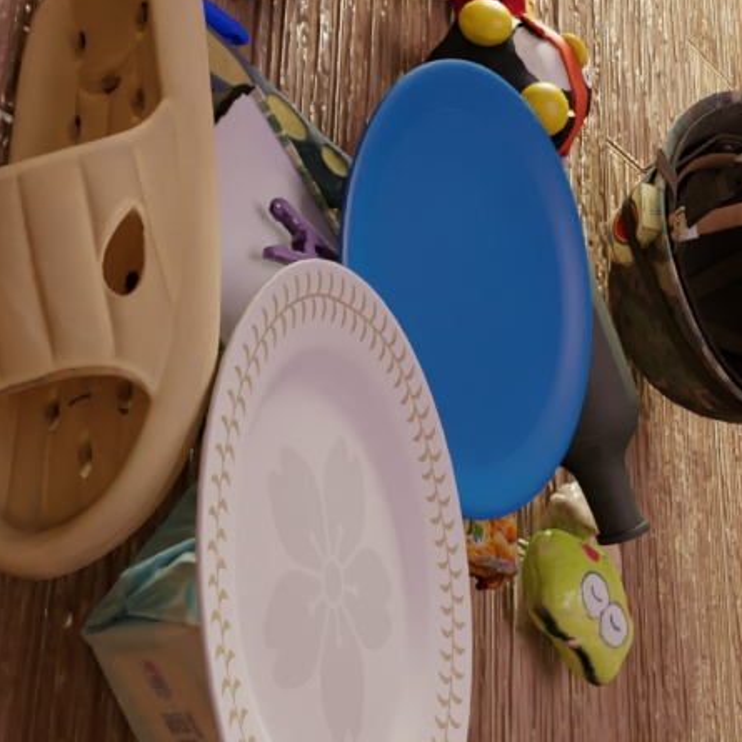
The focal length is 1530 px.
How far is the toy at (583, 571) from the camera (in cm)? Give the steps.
Opposite edges: (548, 500), (627, 656)
Actual span ≈ 10.1 cm
Apparent span = √((627 - 548)² + (656 - 500)²) = 175 px
Distance from the camera = focal length × actual span / apparent span = 1530 × 10.1 / 175 = 88.3 cm
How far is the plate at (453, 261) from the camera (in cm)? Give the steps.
Opposite edges: (389, 89), (563, 461)
Actual span ≈ 20.3 cm
Apparent span = √((563 - 389)² + (461 - 89)²) = 411 px
Distance from the camera = focal length × actual span / apparent span = 1530 × 20.3 / 411 = 75.6 cm
